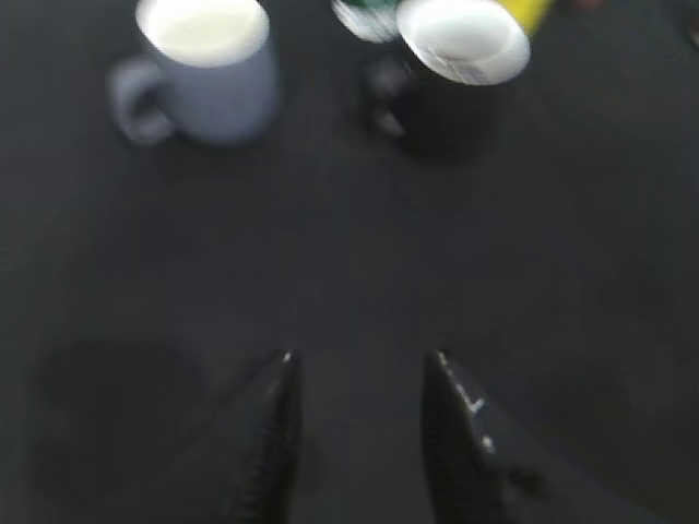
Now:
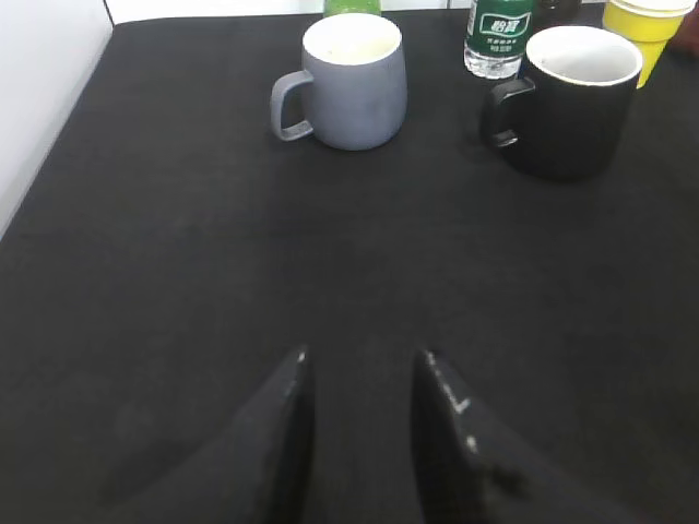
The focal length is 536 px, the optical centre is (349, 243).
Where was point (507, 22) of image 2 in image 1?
out of view
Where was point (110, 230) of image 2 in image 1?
out of view
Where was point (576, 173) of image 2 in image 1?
[459, 156]
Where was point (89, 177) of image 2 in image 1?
out of view
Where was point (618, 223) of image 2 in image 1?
[502, 210]
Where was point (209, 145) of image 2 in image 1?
[44, 149]
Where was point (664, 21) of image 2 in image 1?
out of view
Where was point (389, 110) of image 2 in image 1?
[258, 99]
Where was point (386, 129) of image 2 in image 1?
[257, 118]
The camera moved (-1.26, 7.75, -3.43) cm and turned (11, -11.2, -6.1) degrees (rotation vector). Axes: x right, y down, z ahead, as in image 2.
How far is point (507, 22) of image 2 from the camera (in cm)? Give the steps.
Same point in image 1: out of view, so can't triangulate
Depth by eye ≈ 48.5 cm
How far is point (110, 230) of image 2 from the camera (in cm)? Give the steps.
Same point in image 1: out of view, so can't triangulate
Depth by eye ≈ 39.9 cm
